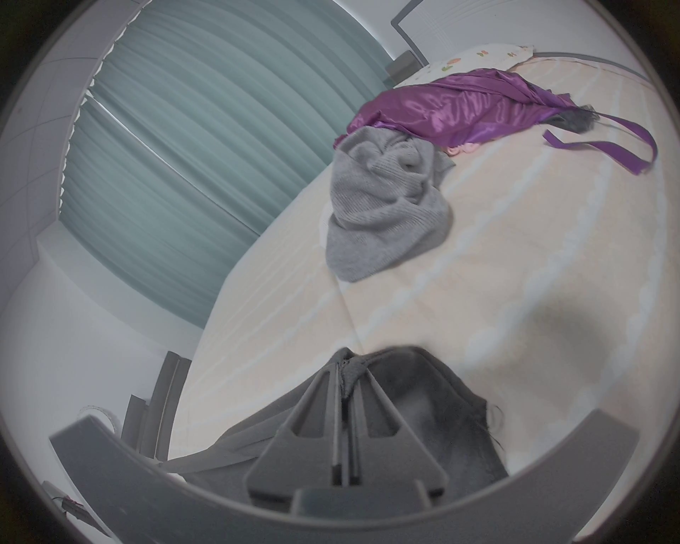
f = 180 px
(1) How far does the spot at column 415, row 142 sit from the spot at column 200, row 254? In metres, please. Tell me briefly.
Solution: Just about 1.871 m.
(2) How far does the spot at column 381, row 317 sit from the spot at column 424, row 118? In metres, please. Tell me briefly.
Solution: Just about 0.270 m.
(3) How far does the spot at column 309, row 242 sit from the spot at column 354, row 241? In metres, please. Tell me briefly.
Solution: Just about 0.215 m.
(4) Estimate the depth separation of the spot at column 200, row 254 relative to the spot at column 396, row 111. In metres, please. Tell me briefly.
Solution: 1.253 m, approximately.
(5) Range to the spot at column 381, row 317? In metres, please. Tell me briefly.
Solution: Estimated at 0.169 m.
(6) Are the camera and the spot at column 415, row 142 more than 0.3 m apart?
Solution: no
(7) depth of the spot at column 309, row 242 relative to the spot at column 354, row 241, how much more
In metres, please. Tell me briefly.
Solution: Just about 0.194 m.
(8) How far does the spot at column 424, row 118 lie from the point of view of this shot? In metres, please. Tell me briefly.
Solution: Looks like 0.195 m.
